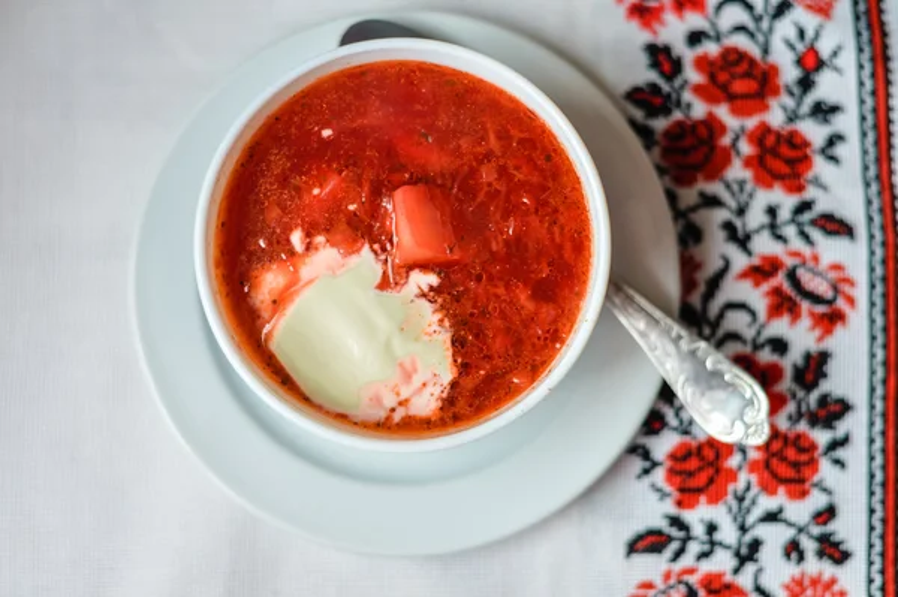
width of the sour cream dollop? (Unit: millimetres) Number only. 52
would the white bowl be more than 60 millimetres across
Return a boolean. true
Am I right that the borscht is wider than 58 millimetres? Return a boolean. true
Which object is bigger overall: the metal spoon or the chunk of tomato @ (x=422, y=226)? metal spoon
30 millimetres: is the chunk of tomato @ (x=422, y=226) wider than that? Return a boolean. false
I'd like to know the distance between the chunk of tomato @ (x=422, y=226) and the white bowl @ (x=364, y=57). (Unit: millimetres) Number only. 57
How wide should I open the fingers to get around the white saucer? (Unit: millimetres) Number only. 178
